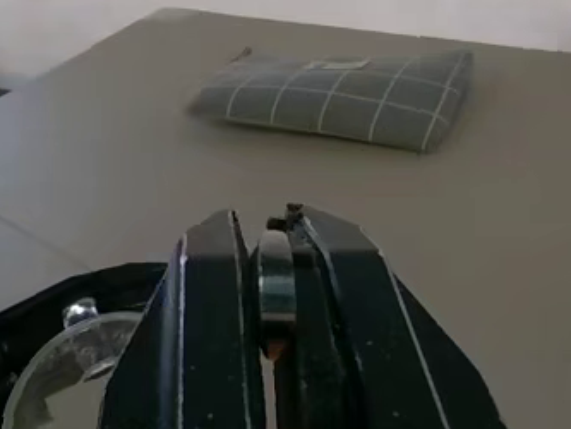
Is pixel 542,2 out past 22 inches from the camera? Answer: Yes.
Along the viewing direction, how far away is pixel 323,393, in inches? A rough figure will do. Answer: About 3 inches.
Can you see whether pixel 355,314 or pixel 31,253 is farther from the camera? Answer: Pixel 31,253.
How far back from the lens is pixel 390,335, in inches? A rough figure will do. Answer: About 3 inches.
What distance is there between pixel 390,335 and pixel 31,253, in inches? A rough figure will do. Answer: About 17 inches.
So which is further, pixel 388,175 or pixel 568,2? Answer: Pixel 568,2.
